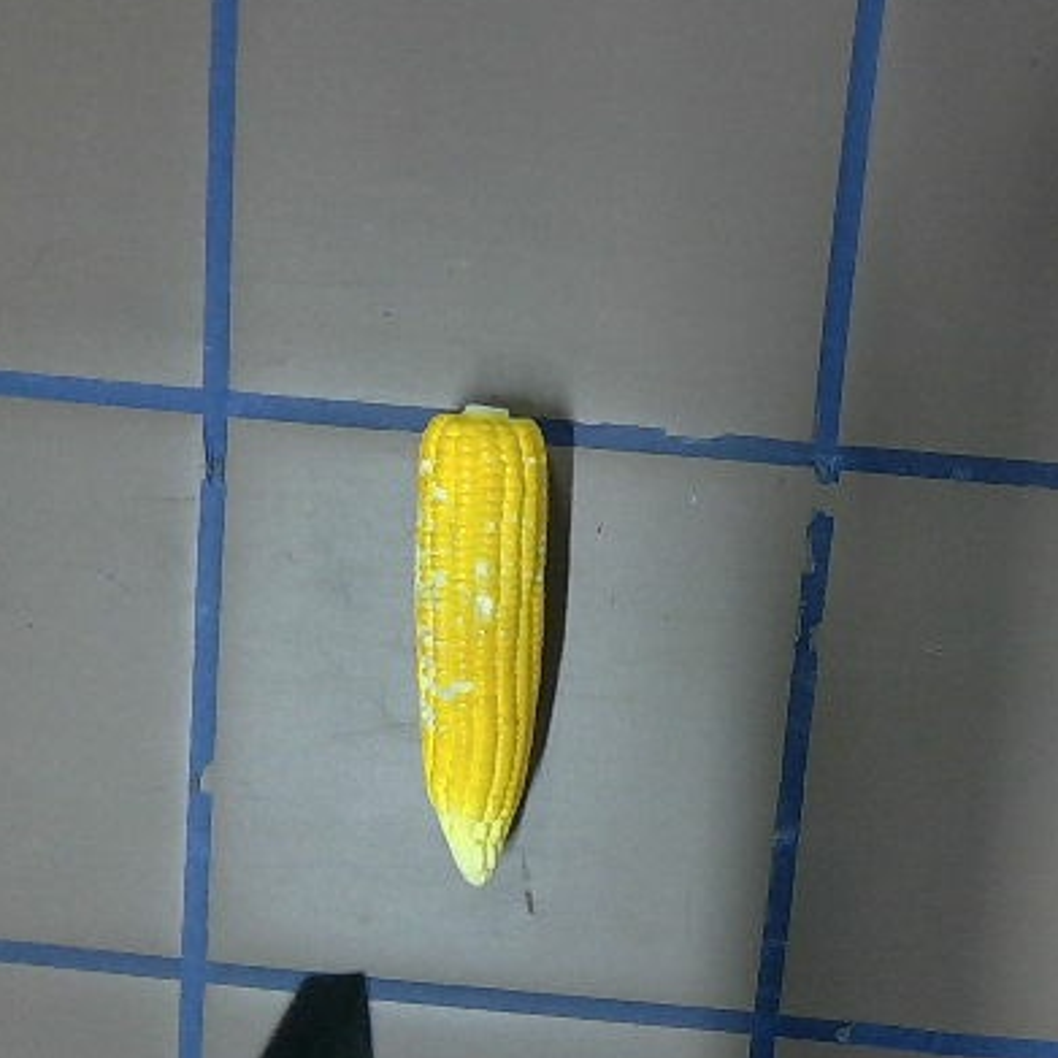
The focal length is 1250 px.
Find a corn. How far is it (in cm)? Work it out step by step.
Position in the image: (485, 464)
Edge pixels: (470, 883), (484, 410)
Size in the image = √((484 − 470)² + (883 − 410)²) = 473 px
True size ≈ 19.1 cm
Depth = focal length × true size ÷ size in the image = 1250 × 19.1 ÷ 473 = 50.5 cm
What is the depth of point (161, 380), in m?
0.487
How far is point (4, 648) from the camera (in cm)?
50.5
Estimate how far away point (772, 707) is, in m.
0.501
